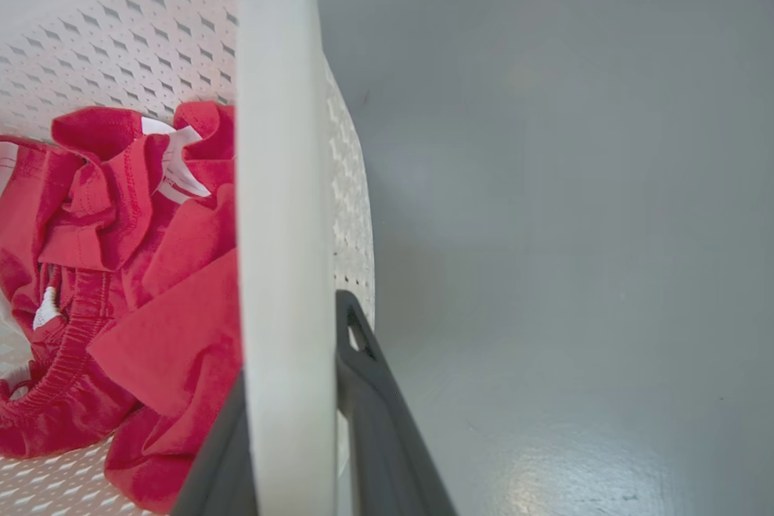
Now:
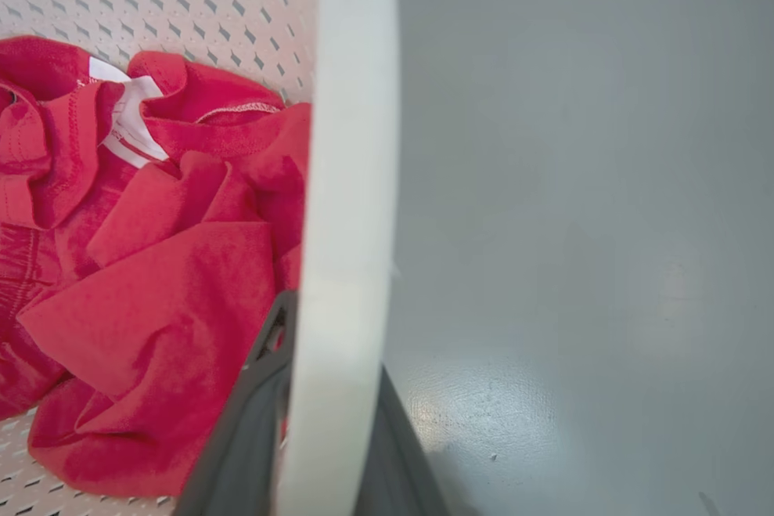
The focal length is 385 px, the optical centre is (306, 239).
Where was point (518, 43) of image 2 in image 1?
[542, 32]
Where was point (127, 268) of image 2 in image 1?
[173, 295]
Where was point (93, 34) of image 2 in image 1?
[141, 97]
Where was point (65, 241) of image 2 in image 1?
[129, 279]
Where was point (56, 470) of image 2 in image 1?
[126, 490]
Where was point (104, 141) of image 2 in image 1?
[158, 188]
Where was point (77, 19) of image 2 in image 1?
[125, 86]
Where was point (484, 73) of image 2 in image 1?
[510, 69]
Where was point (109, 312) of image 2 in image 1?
[160, 336]
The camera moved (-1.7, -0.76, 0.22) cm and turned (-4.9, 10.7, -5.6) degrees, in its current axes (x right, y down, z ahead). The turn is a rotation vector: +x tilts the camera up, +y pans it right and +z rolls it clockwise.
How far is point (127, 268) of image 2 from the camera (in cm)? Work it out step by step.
Same point in image 1: (173, 295)
Lens distortion: small
Without the rotation = (173, 295) rotated by (4.9, -10.7, 5.6) degrees = (84, 247)
Disparity in x = 84 - 127 = -43 px
Pixels from centre = 84 - 306 = -222 px
Depth = (focal length * move right - pixels from centre * move ahead) / disparity = (385 * (-1.7) - (-222) * 0.22) / (-43) = (-654.5 - (-48.84)) / (-43) = -605.66 / (-43) = 14.1 cm
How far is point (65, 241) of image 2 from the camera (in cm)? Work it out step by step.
Same point in image 1: (129, 279)
Lens distortion: small
Without the rotation = (129, 279) rotated by (4.9, -10.7, 5.6) degrees = (32, 225)
Disparity in x = 32 - 65 = -33 px
Pixels from centre = 32 - 306 = -274 px
Depth = (focal length * move right - pixels from centre * move ahead) / disparity = (385 * (-1.7) - (-274) * 0.22) / (-33) = (-654.5 - (-60.28)) / (-33) = -594.22 / (-33) = 18.0 cm
